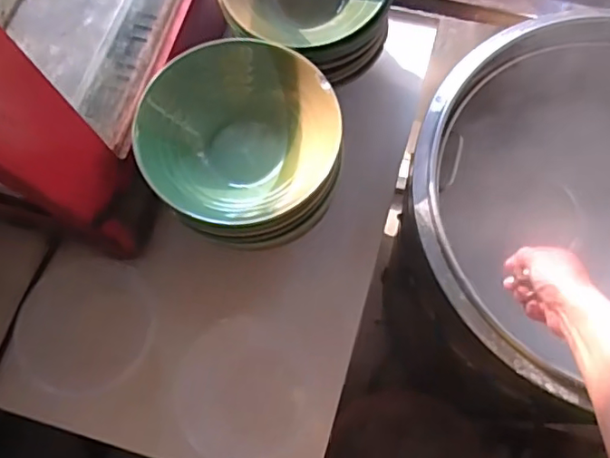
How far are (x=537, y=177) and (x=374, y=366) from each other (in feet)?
2.144

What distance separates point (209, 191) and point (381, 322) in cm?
74.5

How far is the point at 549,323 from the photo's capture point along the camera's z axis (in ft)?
1.896

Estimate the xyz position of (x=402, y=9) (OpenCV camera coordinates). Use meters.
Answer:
(0.146, -0.328, 0.841)

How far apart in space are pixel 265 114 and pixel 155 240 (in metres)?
0.218

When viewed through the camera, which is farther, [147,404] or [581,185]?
[581,185]

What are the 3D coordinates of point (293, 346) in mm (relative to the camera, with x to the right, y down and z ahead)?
(-13, 135, 678)

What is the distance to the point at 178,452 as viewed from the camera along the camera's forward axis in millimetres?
634

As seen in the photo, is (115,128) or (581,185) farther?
(581,185)

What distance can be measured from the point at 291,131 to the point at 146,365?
306 millimetres

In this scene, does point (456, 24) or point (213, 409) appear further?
point (456, 24)

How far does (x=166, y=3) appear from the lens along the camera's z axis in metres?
0.668

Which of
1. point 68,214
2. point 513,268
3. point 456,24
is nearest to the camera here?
point 68,214

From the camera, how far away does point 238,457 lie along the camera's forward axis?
0.630 metres

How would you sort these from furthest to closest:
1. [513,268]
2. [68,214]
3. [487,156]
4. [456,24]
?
1. [456,24]
2. [487,156]
3. [513,268]
4. [68,214]

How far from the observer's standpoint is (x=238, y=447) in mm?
633

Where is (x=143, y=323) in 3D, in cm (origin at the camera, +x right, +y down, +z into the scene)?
(-18.3, 10.7, 67.7)

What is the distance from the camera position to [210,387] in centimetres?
64.9

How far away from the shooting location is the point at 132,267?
0.712 m

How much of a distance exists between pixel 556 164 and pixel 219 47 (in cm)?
45.0

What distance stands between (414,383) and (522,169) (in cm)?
65.2

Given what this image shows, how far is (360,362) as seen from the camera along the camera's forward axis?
126.1 cm

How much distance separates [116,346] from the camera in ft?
2.205
